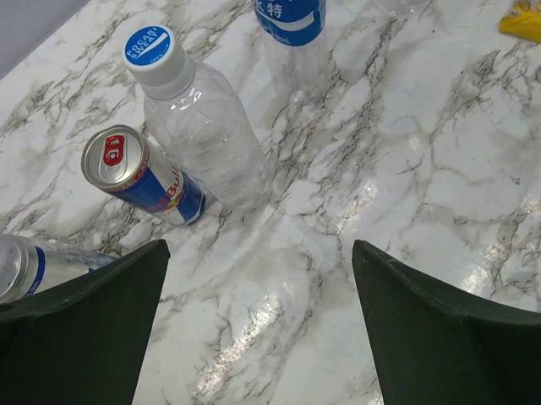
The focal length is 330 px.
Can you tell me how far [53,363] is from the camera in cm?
7.4

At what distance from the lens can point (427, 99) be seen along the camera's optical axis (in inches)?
14.16

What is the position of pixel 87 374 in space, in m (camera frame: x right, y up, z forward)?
(-0.050, -0.045, 0.087)

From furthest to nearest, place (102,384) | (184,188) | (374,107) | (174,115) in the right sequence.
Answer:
(374,107) → (184,188) → (174,115) → (102,384)

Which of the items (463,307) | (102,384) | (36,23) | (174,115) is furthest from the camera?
(36,23)

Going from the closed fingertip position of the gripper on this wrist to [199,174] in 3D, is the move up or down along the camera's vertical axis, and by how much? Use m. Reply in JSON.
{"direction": "up", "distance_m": 0.043}

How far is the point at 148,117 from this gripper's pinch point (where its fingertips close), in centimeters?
11.5

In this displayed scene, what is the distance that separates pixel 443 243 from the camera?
0.317m

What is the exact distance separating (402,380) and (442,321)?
0.033 meters

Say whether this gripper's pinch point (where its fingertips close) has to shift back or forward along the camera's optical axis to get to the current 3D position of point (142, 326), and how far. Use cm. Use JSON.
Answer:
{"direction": "back", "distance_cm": 2.6}

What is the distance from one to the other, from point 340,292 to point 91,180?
23.6 centimetres

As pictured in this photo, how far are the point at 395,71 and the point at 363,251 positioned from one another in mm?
314

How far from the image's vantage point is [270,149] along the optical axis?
1.224 ft

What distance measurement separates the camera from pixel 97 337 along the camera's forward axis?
0.093 meters

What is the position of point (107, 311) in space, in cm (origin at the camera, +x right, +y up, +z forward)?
(-4.9, -3.1, 9.8)

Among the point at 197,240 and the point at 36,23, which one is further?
the point at 36,23

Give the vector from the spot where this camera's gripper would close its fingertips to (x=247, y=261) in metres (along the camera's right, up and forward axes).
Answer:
(-0.020, -0.038, 0.193)

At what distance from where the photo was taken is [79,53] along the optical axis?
0.462 meters

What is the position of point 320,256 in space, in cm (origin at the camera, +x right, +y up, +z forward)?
(4.8, -5.0, 33.1)

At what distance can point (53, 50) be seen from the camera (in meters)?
0.472

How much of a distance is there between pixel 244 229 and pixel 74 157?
9.59 inches

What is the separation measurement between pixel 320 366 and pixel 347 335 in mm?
38

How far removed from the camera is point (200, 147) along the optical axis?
21.3cm

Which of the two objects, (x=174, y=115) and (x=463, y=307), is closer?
(x=463, y=307)

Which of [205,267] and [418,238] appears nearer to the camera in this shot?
[418,238]

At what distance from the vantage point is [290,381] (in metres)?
0.305

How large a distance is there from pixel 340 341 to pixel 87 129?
393mm
